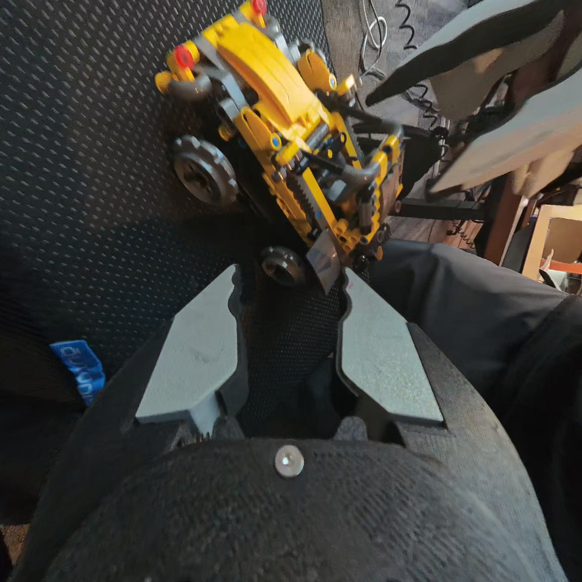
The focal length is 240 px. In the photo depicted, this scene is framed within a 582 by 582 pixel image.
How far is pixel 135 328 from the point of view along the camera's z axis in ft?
0.453

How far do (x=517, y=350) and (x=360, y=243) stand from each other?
252mm

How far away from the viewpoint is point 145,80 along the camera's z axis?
0.410ft

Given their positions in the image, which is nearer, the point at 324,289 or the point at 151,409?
the point at 151,409

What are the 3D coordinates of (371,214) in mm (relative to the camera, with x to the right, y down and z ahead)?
(47, -45, 142)

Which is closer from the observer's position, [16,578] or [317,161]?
[16,578]

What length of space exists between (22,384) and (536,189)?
0.301 meters

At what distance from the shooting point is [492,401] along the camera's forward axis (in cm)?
26.5

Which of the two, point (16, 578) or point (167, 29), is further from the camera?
point (167, 29)

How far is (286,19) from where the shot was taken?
178 millimetres

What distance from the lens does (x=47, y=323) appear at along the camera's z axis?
11.4cm

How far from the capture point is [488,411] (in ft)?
0.205

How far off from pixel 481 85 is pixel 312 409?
12.82 inches

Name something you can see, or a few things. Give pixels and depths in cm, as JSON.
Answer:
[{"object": "larger grey wheel", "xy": [201, 176], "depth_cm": 13.3}, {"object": "small dark wheel", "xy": [280, 264], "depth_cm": 16.9}, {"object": "blue fabric tag", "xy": [80, 368], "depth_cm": 12.5}, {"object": "vehicle", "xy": [283, 126], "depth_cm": 13.6}]

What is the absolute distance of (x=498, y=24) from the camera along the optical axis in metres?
0.132

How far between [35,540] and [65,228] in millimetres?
117

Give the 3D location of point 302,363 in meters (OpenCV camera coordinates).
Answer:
(0.011, 0.073, 0.246)

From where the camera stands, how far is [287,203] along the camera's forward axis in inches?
5.99
